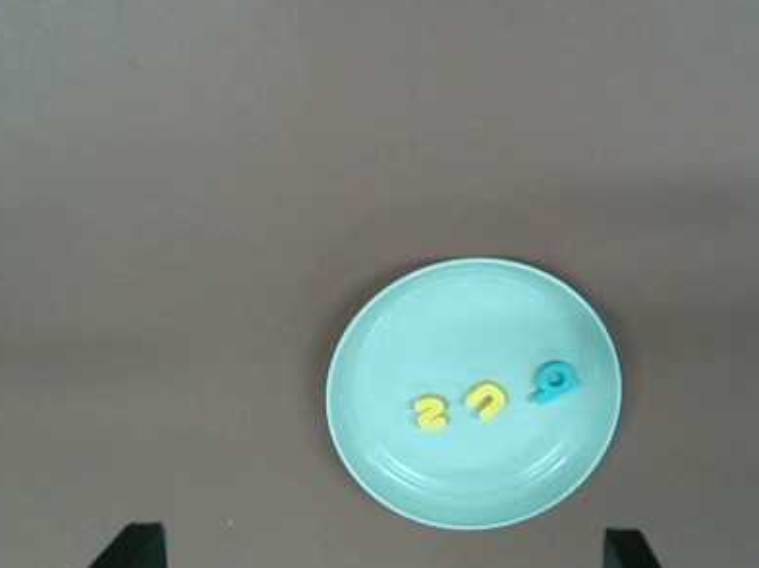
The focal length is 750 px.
The blue plate at (472, 391) width (centimetres)? Looks like 19.7 cm.
Could you estimate how far the blue plate at (472, 391) is from the camera (centimetres)? 51.7 cm from the camera.
